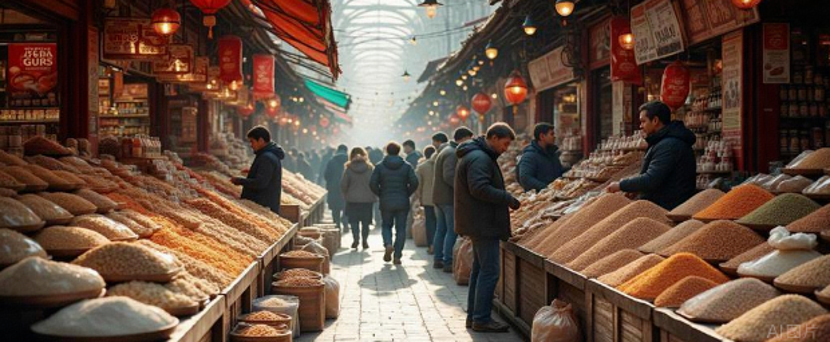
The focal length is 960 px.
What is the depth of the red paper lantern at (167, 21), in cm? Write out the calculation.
Opposite edges: (150, 21), (181, 21)
True size ≈ 32.1 cm
Size in pixels = 181 − 150 = 31 px
Depth = focal length × true size ÷ size in pixels = 960 × 32.1 ÷ 31 = 994.1 cm
